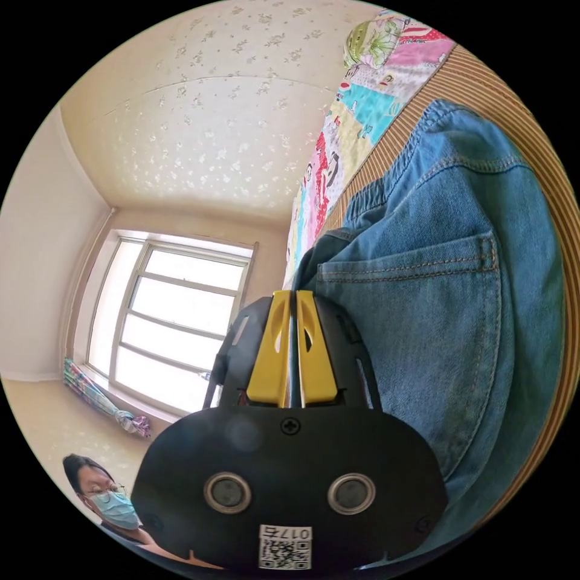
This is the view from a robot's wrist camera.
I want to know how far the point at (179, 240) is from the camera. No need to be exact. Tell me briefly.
Roughly 161 centimetres.
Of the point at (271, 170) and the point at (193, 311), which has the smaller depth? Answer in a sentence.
It's the point at (271, 170).
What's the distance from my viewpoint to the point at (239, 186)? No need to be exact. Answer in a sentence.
It's about 126 centimetres away.
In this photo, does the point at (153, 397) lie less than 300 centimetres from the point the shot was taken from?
Yes.
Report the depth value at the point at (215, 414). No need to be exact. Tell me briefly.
5 centimetres from the camera.
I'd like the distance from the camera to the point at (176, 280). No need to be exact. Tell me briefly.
About 165 centimetres from the camera.
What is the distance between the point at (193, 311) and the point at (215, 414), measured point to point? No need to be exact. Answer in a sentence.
I get 187 centimetres.
